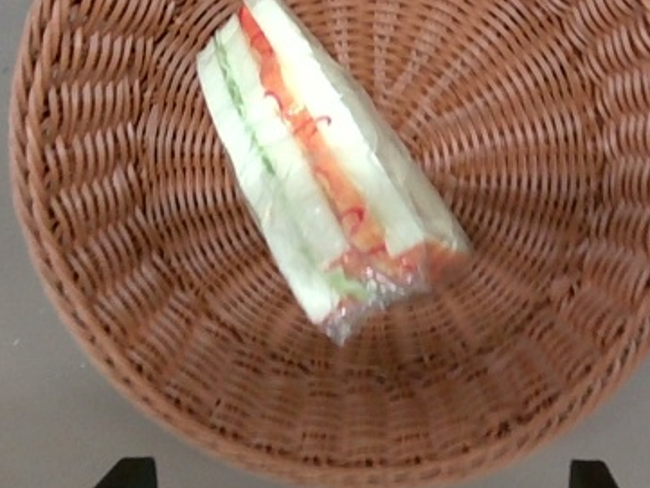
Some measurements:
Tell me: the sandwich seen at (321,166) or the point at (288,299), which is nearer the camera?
sandwich seen at (321,166)
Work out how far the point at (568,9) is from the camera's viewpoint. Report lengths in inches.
11.6
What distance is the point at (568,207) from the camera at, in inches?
12.6
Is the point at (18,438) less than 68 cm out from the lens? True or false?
true
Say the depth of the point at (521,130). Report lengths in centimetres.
31.6
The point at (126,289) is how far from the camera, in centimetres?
34.0
